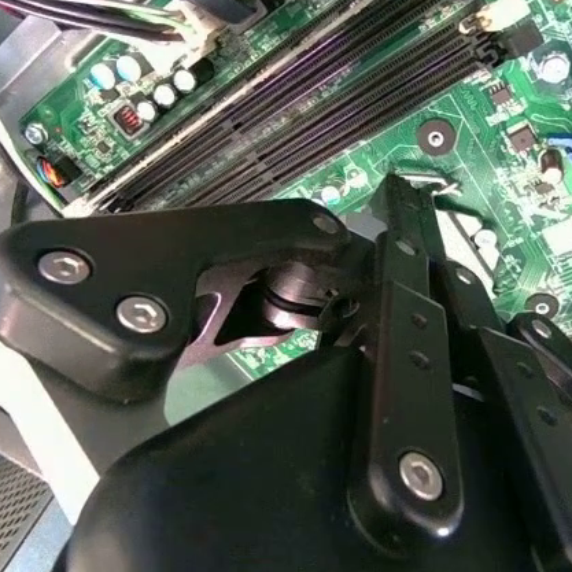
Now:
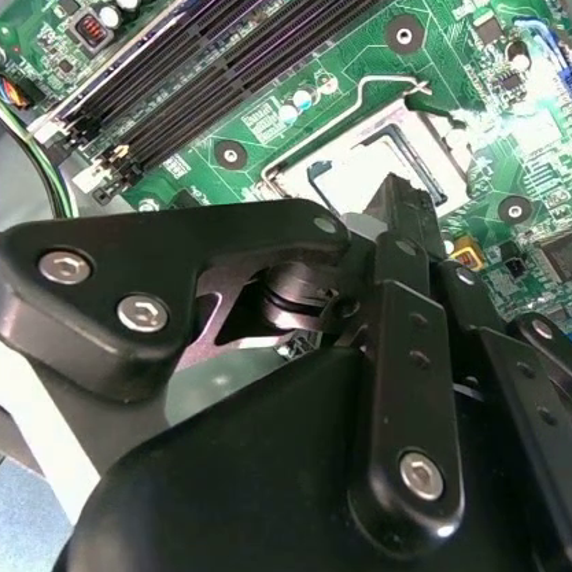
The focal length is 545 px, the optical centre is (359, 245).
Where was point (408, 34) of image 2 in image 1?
[439, 137]
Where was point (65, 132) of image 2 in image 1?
[99, 209]
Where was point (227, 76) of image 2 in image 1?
[257, 168]
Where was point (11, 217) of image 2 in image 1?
hidden
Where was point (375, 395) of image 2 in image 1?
on the gripper
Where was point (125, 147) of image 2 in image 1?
hidden
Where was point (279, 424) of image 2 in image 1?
on the gripper
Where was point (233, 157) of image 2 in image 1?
hidden
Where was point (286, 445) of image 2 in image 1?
on the gripper
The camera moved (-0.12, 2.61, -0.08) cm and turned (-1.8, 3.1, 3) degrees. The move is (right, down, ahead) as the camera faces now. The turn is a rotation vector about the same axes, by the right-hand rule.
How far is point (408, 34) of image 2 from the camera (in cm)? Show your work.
Same point in image 1: (439, 137)
Lens distortion: small
Without the rotation = (439, 137) rotated by (1.8, -3.1, -3) degrees = (403, 117)
Parallax in y = 117 - 34 = 83 px
Pixels from centre = 117 - 245 = -128 px
Depth = (focal length * move down - pixels from centre * move ahead) / parallax = (545 * 2.61 - (-128) * (-0.08)) / 83 = (1422.45 - 10.24) / 83 = 1412.21 / 83 = 17.0 cm
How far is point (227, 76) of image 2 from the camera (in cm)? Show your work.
Same point in image 1: (257, 168)
Lens distortion: small
Without the rotation = (257, 168) rotated by (1.8, -3.1, -3) degrees = (221, 156)
Parallax in y = 156 - 76 = 80 px
Pixels from centre = 156 - 245 = -89 px
Depth = (focal length * move down - pixels from centre * move ahead) / parallax = (545 * 2.61 - (-89) * (-0.08)) / 80 = (1422.45 - 7.12) / 80 = 1415.33 / 80 = 17.7 cm
